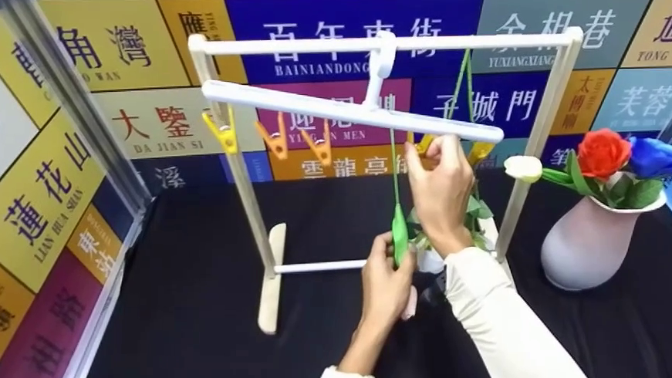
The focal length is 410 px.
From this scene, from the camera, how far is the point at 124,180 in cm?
93.0

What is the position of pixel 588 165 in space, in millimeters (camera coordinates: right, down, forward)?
(348, -32, 522)

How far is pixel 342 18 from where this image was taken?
2.212ft

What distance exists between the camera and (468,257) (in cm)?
44.0

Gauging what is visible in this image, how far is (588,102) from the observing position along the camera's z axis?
0.810 m

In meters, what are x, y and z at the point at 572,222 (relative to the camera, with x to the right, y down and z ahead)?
(0.373, 0.054, 0.605)

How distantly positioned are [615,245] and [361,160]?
528 millimetres

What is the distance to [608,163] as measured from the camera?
19.74 inches

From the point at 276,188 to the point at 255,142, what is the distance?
0.117 metres

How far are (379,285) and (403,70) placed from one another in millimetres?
421

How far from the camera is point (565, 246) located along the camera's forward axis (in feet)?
2.055

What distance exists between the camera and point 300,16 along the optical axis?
674mm

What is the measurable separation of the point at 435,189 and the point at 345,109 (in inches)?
5.66

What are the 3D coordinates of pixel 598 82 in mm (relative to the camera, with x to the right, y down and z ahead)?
(540, -219, 770)

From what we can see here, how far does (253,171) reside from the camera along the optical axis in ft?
3.133

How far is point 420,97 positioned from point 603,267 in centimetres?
44.7

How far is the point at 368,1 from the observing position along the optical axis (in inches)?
25.68
